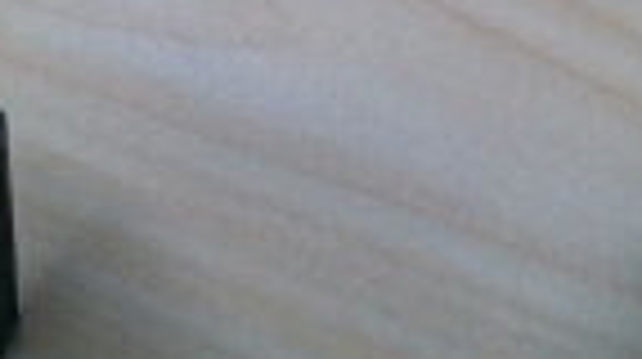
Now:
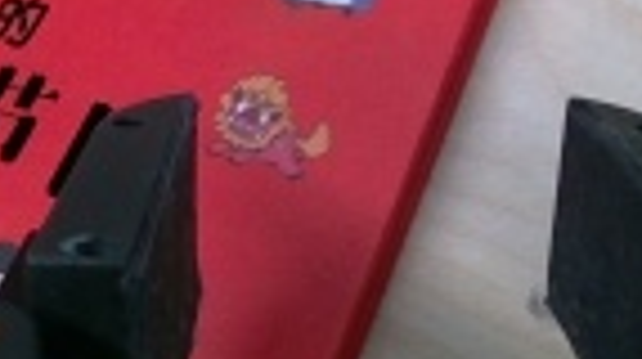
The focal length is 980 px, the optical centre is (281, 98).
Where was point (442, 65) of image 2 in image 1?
out of view
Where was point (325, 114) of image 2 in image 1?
out of view
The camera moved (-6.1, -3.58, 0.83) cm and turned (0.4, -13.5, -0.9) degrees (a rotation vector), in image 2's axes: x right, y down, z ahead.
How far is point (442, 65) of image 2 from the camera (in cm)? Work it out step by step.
Match in image 1: out of view, so can't triangulate
Depth by eye ~ 13.1 cm
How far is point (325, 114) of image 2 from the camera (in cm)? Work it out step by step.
Match in image 1: out of view, so can't triangulate
Depth by eye ~ 13.1 cm
